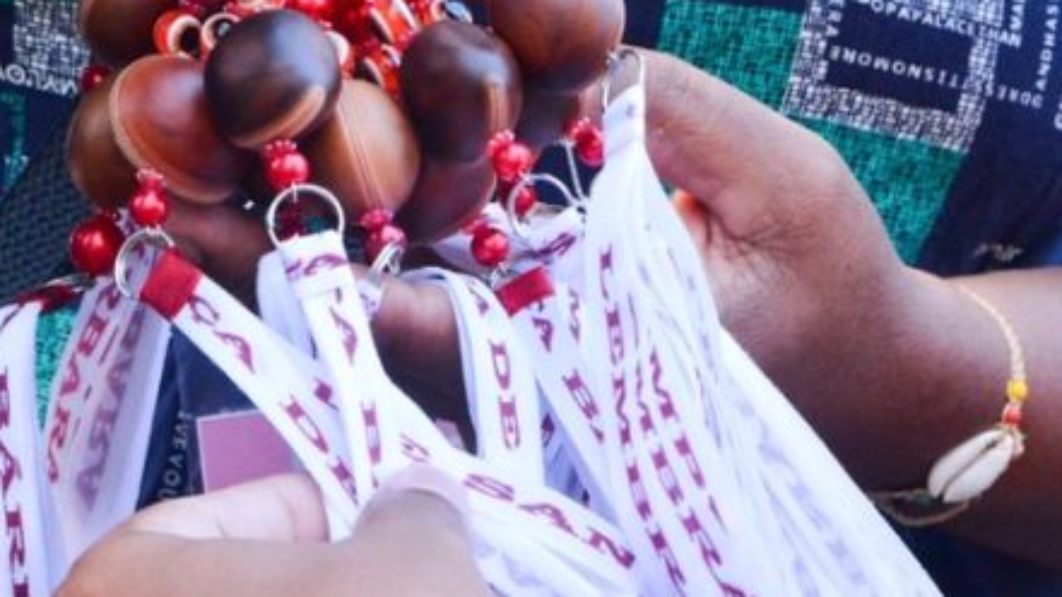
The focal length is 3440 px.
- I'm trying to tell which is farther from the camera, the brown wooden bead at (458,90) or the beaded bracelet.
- The beaded bracelet.
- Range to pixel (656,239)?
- 61.6 cm.
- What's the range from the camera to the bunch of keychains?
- 62.2 cm.
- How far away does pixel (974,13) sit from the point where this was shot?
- 72.1 cm.
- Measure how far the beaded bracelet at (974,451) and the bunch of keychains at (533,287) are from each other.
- 13.2 cm.
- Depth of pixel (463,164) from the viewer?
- 60.0 cm.
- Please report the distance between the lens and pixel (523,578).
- 57.9 cm.
